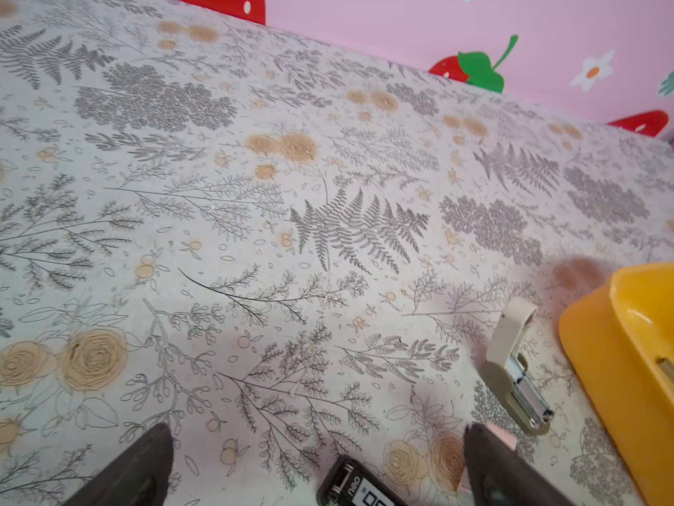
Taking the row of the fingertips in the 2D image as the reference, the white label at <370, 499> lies below it.
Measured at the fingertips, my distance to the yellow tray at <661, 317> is 42.6 centimeters.
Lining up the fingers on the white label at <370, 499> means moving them 2.9 centimeters to the right and 9.7 centimeters down.
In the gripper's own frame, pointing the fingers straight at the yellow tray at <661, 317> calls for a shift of 36.5 centimeters to the right and 9.8 centimeters down.
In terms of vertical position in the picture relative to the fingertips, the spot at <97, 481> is further down.
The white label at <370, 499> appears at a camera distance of 16.9 centimeters.
